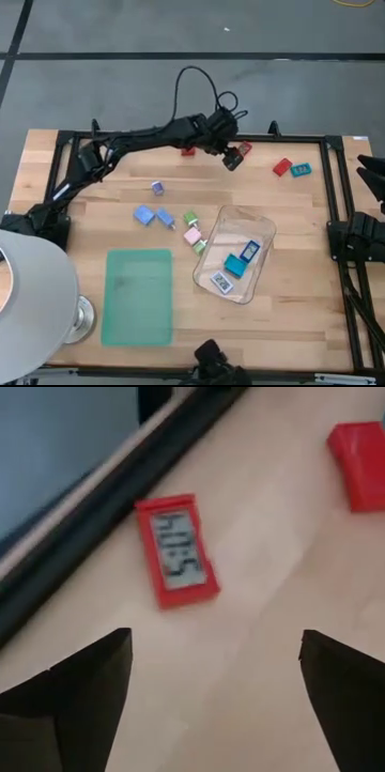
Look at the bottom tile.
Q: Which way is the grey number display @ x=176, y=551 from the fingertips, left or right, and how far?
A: 1.4 cm to the left
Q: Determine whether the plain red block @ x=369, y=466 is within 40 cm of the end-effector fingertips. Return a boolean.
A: true
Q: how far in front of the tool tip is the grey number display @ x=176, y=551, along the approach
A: 9.1 cm
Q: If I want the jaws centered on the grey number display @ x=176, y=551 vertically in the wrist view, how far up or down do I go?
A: 0.6 cm up
